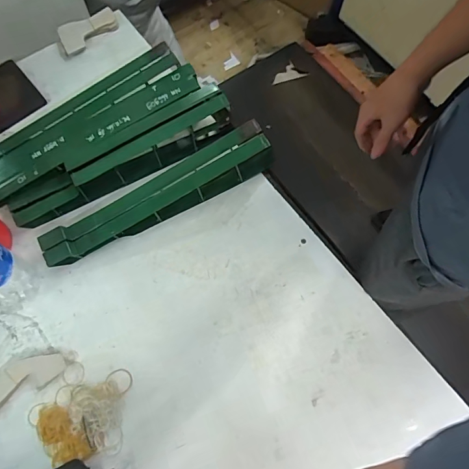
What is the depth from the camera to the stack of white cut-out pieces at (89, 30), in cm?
94.3
